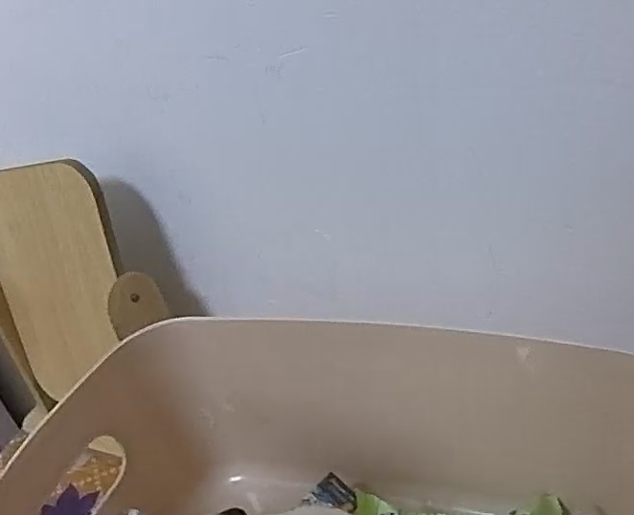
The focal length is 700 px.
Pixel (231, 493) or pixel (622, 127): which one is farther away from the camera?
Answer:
That's pixel (231, 493).
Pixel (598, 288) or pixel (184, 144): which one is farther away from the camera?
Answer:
That's pixel (184, 144).
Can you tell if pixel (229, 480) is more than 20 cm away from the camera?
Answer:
Yes.
